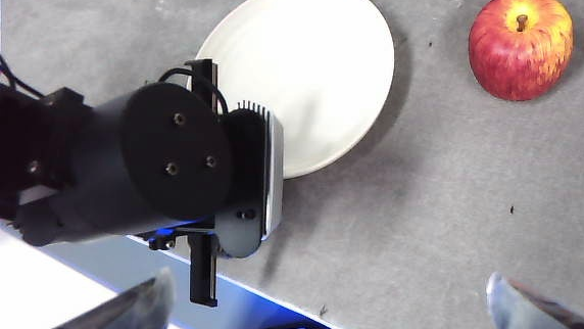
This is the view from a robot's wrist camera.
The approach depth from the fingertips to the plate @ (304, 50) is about 34.9 cm.
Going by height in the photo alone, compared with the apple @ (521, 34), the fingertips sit lower.
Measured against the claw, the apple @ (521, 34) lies right.
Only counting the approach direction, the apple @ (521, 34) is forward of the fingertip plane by 21.4 cm.
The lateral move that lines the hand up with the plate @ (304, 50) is 2.8 cm left.
